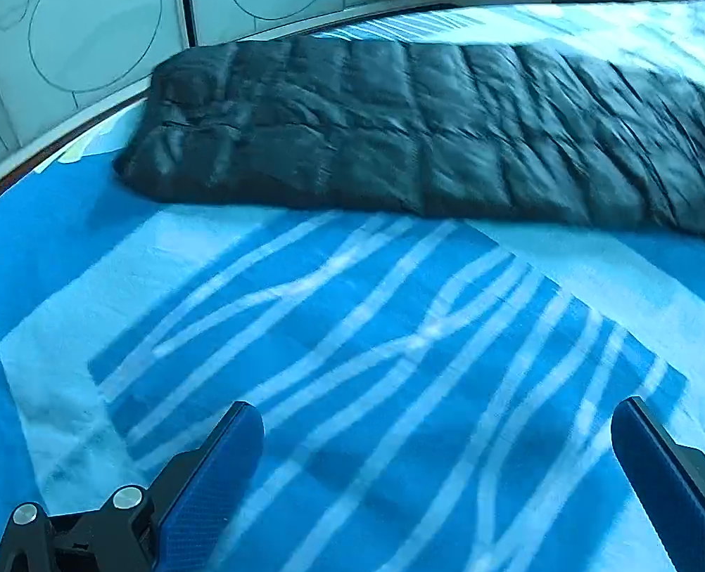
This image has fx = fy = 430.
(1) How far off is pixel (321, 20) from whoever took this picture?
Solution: Around 1632 millimetres.
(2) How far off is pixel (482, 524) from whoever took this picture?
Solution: Around 96 millimetres.
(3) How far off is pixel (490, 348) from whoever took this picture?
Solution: Around 128 millimetres.
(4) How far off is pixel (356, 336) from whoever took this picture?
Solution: Around 134 millimetres.
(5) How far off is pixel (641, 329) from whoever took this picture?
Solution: Around 124 millimetres.
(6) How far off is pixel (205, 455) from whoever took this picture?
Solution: Around 89 millimetres.
